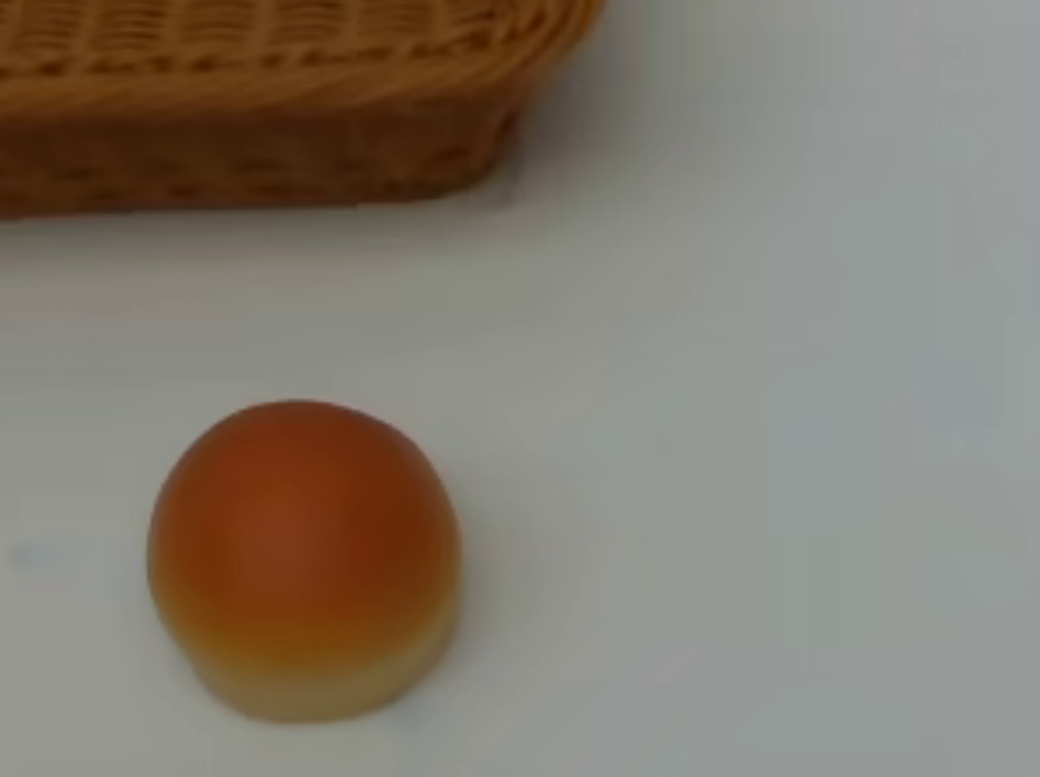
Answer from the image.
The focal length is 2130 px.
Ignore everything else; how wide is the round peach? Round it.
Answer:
around 6 cm
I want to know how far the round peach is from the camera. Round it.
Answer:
around 41 cm
